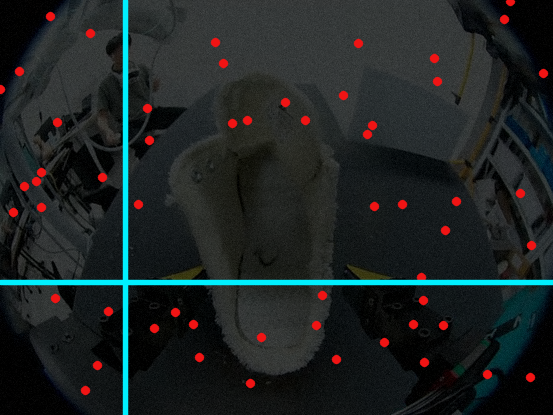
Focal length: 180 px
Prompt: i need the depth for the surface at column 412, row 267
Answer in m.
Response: 0.150

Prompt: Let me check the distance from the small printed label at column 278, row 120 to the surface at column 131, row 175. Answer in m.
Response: 0.282

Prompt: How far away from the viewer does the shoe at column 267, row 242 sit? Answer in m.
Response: 0.168

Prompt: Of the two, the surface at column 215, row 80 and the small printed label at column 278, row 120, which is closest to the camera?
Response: small printed label at column 278, row 120

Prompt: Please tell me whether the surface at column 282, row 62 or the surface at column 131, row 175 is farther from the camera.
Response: surface at column 282, row 62

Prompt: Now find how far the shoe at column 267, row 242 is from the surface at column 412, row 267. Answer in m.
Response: 0.161

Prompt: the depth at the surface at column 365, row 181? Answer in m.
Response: 0.230

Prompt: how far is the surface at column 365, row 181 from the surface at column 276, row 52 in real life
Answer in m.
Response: 1.351

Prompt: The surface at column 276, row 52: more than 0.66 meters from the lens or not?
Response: yes

